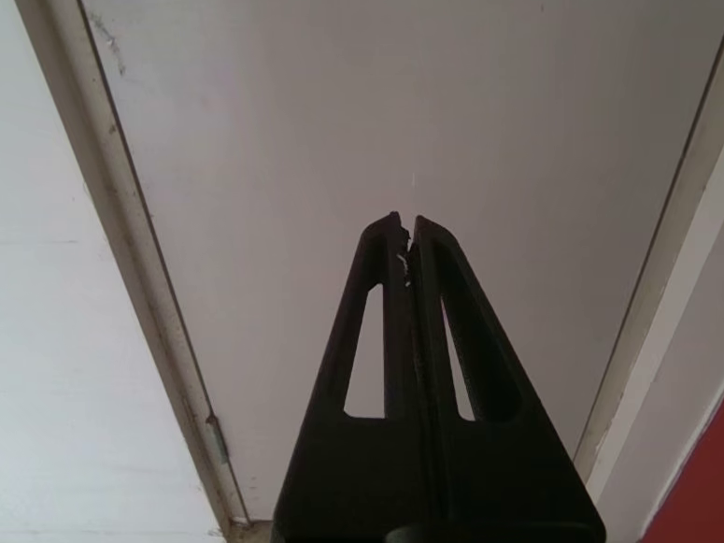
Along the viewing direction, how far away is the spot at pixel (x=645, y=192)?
57.0 centimetres

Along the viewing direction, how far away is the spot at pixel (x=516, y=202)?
57.6 centimetres

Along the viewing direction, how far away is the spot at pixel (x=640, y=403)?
72.8 centimetres

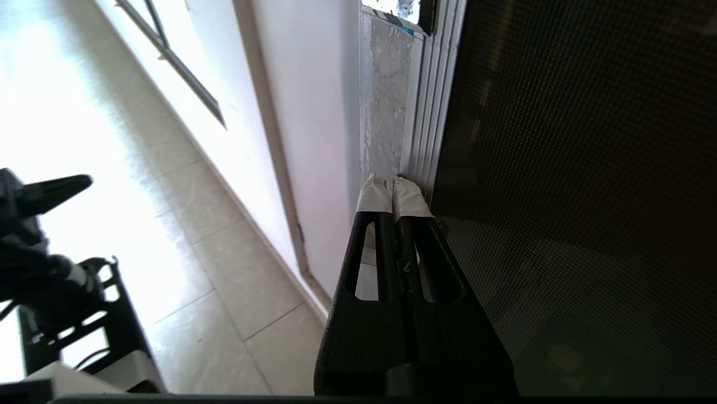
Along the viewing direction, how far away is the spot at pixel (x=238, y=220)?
181.0 centimetres

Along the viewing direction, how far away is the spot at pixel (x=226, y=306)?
153.6 centimetres

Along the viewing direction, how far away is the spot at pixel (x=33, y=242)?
47.2 centimetres

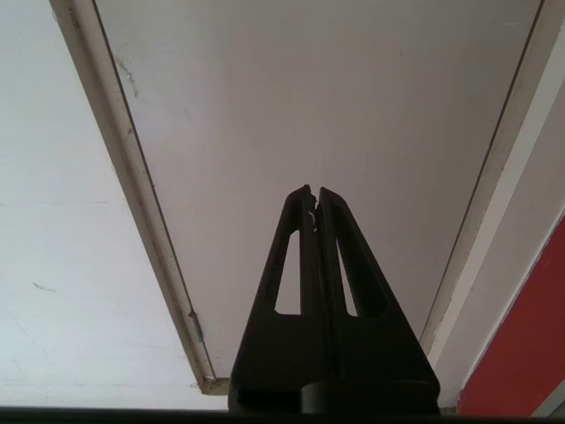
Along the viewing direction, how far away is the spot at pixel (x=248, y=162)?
56.0 centimetres

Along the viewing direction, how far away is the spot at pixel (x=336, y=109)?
50.5 centimetres

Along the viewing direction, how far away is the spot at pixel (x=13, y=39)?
42.5 centimetres

